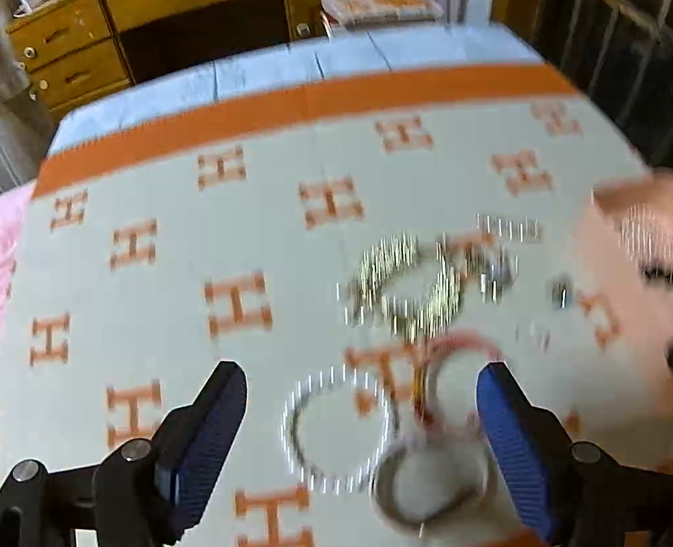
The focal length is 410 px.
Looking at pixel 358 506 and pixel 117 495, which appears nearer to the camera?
pixel 117 495

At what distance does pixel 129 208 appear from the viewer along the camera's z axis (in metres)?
0.35

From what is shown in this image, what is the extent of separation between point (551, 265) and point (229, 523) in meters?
0.28

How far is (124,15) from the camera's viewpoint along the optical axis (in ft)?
2.79

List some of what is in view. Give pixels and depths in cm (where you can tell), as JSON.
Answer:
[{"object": "H-patterned blanket", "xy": [259, 227], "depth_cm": 31.9}, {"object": "pearl bracelet", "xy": [339, 430]}, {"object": "silver bangle", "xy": [433, 480]}]

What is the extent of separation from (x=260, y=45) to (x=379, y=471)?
122.5 centimetres

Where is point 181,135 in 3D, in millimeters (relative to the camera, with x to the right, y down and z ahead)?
(-167, -146, 398)

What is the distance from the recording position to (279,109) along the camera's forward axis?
15.95 inches

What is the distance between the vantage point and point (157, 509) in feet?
0.22

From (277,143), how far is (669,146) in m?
0.67

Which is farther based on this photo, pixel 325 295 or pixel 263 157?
pixel 263 157

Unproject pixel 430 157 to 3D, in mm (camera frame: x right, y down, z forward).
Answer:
(83, -103, 347)

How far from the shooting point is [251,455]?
227 millimetres

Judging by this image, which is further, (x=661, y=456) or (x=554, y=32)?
(x=554, y=32)

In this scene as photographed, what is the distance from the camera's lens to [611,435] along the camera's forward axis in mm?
207

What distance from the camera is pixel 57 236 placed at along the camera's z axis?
1.109 ft

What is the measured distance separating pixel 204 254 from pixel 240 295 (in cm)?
5.1

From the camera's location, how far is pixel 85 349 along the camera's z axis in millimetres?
272
